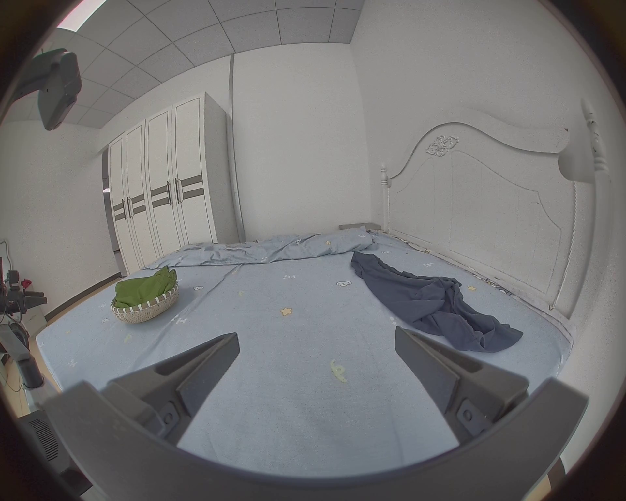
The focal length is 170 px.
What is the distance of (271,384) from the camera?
24.5 centimetres

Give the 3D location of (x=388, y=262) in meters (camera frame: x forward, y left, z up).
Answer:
(0.741, -0.349, -0.053)

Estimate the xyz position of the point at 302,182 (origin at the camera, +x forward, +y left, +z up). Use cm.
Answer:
(181.5, 11.7, 76.9)

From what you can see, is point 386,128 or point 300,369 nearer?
point 300,369

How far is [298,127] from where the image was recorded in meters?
1.65

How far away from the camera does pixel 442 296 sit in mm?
371

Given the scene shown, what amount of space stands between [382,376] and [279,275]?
0.56 meters

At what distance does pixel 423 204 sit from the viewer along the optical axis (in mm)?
850

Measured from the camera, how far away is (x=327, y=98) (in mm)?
1547

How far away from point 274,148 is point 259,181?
41.2cm

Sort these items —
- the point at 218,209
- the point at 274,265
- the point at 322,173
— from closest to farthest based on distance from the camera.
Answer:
the point at 274,265 < the point at 218,209 < the point at 322,173

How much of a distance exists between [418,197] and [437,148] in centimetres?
30.8

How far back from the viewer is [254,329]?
0.39 meters

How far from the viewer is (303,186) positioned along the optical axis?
1828mm

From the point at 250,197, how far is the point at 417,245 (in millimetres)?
1729

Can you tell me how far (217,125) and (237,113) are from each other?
37.0 cm

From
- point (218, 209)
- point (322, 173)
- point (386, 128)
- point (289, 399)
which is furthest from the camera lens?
point (322, 173)

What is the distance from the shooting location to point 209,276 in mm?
758

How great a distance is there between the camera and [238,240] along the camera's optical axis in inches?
74.67

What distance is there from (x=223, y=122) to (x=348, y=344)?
2285 mm

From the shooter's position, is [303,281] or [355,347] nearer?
[355,347]

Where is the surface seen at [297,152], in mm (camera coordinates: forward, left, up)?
(1725, 164, 1105)

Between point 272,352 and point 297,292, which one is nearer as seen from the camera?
point 272,352
